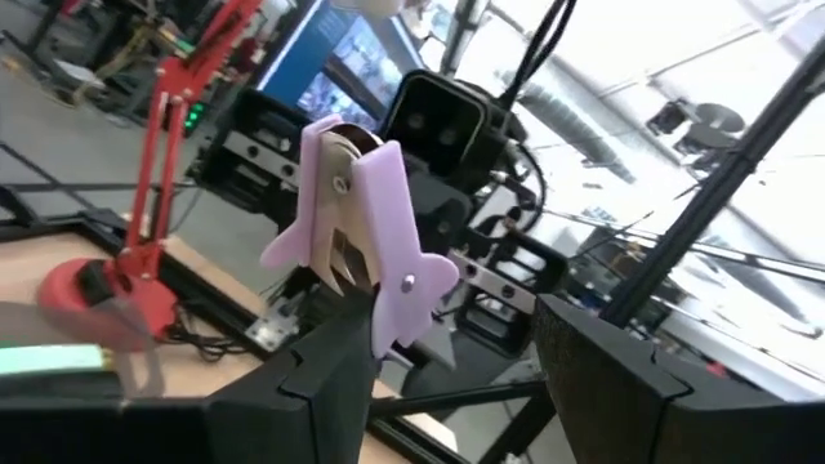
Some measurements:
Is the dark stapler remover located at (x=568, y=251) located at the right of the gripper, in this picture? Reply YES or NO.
Can't see any dark stapler remover.
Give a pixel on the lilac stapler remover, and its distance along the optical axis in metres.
(x=375, y=219), 0.081 metres
